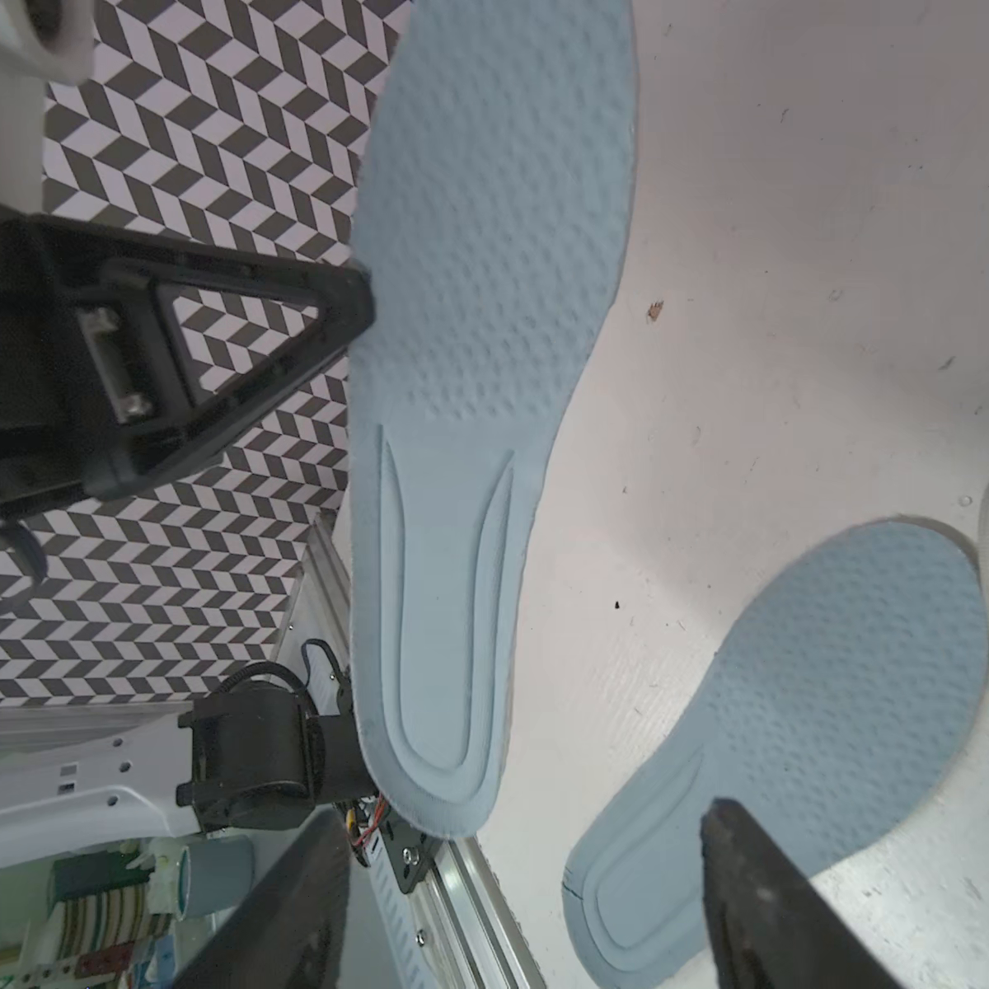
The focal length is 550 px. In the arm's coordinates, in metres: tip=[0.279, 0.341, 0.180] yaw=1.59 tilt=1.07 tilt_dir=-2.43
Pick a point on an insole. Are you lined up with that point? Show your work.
Insole: pixel (481, 342)
Going straight down, the gripper lands at: (840, 756)
Gap right in the image ≈ -0.016 m
Gap up in the image ≈ 0.099 m
Image right, in the arm's axes = (cos(yaw), sin(yaw)) = (cos(1.59), sin(1.59)) = (-0.019, 1.000)
Image up, in the arm's axes = (-sin(yaw), cos(yaw)) = (-1.000, -0.019)
Move = gap right × image right + gap up × image up = -0.016 × (-0.019, 1.000) + 0.099 × (-1.000, -0.019) = (-0.099, -0.018) m
Goal = tip + move = (0.279, 0.341) + (-0.099, -0.018) = (0.180, 0.323) m
Distance to move = √((-0.099)² + (-0.018)²) = 0.101 m
Lined up (within 0.02 m)? 0.101 ≥ 0.02, so no
